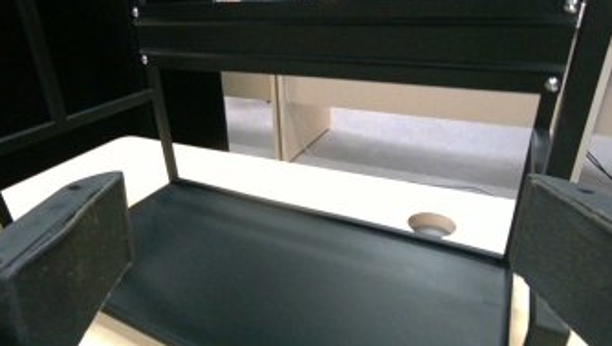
camera-to-surface at (398, 96) distance: 1.538 metres
the surface at (332, 220) observed depth: 0.444 metres
viewer distance to the surface at (367, 291): 0.362 metres
closer to viewer the surface at (601, 19) vs the surface at (207, 21): the surface at (601, 19)
farther object (the surface at (284, 145) | the surface at (151, 253)): the surface at (284, 145)
